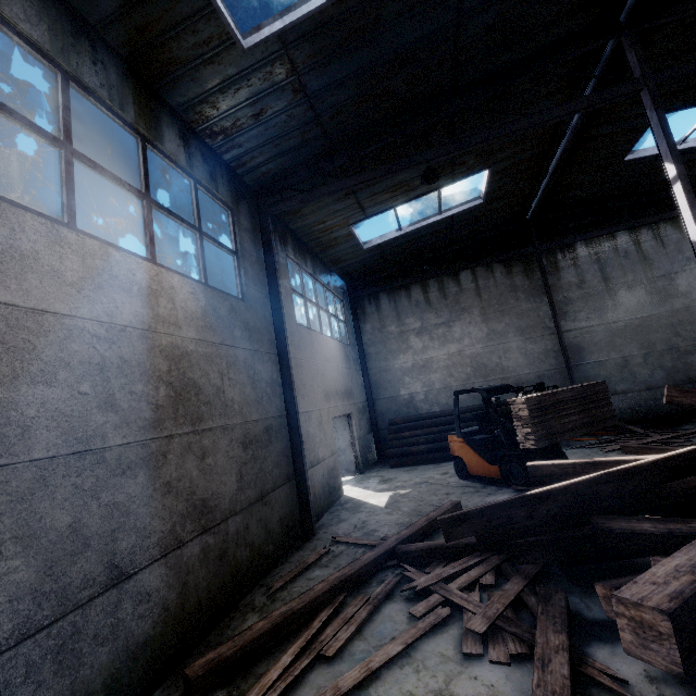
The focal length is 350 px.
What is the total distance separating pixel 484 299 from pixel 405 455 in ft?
23.6

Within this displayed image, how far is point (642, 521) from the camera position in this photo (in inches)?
134

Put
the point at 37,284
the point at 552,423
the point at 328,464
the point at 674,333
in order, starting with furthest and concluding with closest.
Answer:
the point at 674,333 > the point at 328,464 > the point at 552,423 > the point at 37,284

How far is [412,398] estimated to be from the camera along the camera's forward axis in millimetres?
14875

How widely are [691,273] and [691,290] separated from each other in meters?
0.65

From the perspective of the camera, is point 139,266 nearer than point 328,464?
Yes

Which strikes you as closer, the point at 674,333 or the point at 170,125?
the point at 170,125

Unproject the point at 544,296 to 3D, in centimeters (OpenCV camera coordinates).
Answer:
(784, -206, 1391)

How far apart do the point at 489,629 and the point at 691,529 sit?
2.11 meters

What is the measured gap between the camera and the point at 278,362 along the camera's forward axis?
7.74 m

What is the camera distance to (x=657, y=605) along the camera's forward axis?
61.4 inches

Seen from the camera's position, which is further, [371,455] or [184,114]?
[371,455]

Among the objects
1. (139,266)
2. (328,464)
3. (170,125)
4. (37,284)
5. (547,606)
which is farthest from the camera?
(328,464)

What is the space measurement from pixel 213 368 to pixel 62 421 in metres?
2.37

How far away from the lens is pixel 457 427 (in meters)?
9.45

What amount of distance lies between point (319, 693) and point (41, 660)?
2263 mm

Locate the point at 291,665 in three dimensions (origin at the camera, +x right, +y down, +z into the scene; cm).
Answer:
(-56, 318, 349)

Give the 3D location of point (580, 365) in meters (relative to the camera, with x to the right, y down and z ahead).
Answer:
(8.88, 0.69, 13.30)

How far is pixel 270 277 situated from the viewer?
26.4 ft

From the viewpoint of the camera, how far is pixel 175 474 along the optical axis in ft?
14.3

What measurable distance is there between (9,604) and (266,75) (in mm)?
7310

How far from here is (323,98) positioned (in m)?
6.50

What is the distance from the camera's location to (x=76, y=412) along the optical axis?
11.0 feet
